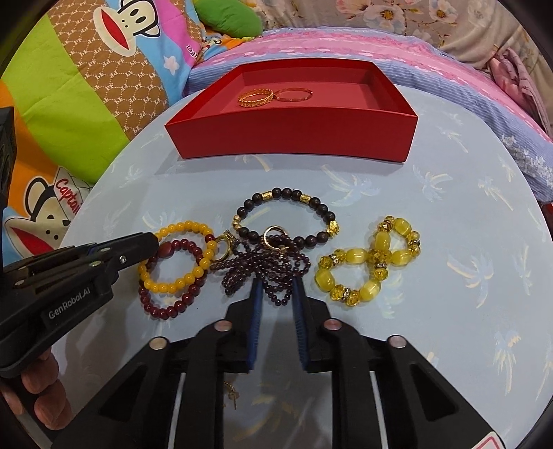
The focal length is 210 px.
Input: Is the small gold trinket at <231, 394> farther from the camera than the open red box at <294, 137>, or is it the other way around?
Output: the open red box
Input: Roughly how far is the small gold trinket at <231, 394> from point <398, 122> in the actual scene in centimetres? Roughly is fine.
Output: 22 centimeters
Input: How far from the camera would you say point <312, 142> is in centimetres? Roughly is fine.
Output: 18 centimeters
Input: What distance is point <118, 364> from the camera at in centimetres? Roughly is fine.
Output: 11 centimeters
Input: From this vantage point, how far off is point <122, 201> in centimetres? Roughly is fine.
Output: 21 centimeters
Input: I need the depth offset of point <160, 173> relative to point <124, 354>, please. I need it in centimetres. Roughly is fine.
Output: 11 centimeters
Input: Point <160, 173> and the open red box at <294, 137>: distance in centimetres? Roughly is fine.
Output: 16 centimeters
